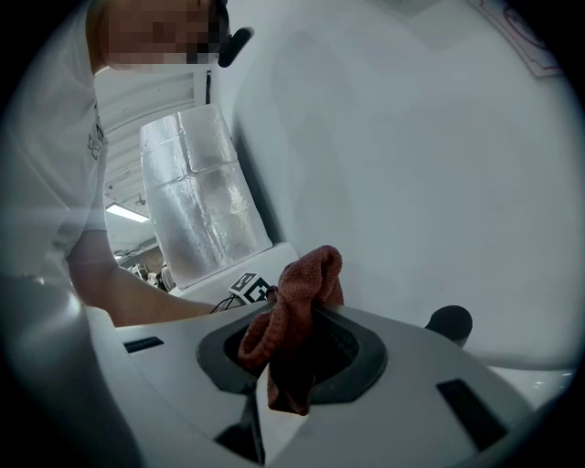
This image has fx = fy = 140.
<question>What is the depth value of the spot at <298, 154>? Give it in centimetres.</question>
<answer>29.6</answer>
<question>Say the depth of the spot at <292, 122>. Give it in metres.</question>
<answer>0.269</answer>
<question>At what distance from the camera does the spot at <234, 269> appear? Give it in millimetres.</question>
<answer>400</answer>
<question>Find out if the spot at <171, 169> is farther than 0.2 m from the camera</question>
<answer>yes</answer>
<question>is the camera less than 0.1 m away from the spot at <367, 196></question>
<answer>no</answer>
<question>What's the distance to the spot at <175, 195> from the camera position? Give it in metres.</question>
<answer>0.366</answer>
